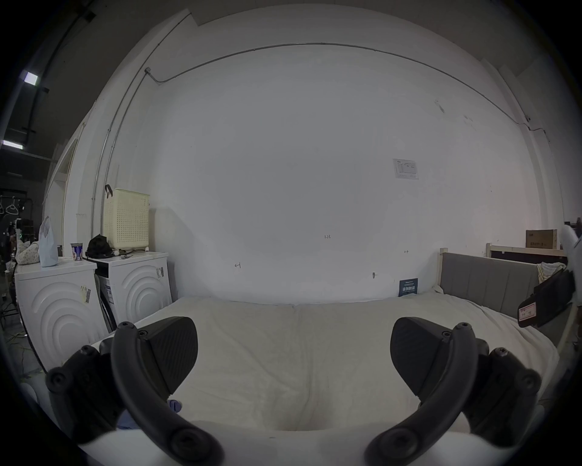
Question: What's the depth of the spot at pixel (378,204) in this frame, in centimeters? Just the number.
Answer: 113.2

Question: From where this photo was taken, how far away is the spot at pixel (335,218), in centimeters? Just the number.
Answer: 115.8

Question: dist the spot at pixel (315,150) to the spot at pixel (410,194), in centimeters? Just the number.
Answer: 80.5

Question: What is the distance between the camera and the spot at pixel (144,252), in centimeters? Just the number.
Answer: 108.0

